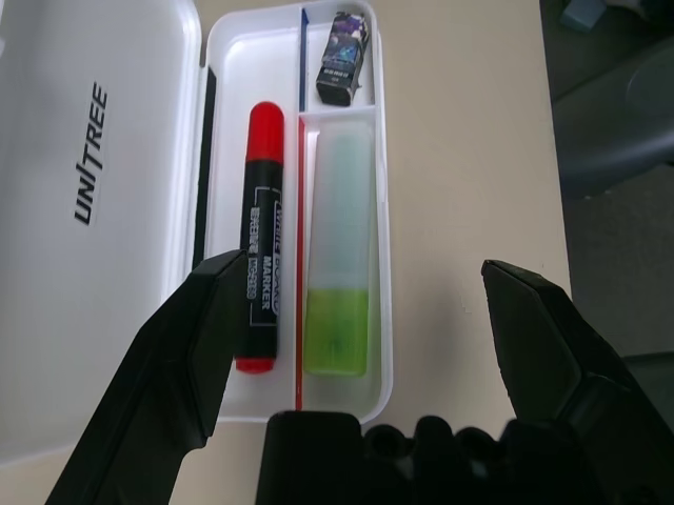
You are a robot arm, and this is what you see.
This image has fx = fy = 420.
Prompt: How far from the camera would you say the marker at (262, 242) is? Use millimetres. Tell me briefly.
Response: Relative to the camera, the marker at (262, 242) sits at a depth of 177 millimetres.

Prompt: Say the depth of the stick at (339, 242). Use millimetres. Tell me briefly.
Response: Seen from the camera, the stick at (339, 242) lies at a depth of 180 millimetres.

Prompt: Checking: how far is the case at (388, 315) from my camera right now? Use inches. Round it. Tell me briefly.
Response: In camera coordinates, the case at (388, 315) has a depth of 7 inches.

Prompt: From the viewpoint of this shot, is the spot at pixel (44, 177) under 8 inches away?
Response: Yes

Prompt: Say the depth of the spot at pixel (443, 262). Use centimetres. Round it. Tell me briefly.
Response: Seen from the camera, the spot at pixel (443, 262) lies at a depth of 18 centimetres.

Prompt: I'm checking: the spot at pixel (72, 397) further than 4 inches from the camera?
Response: Yes

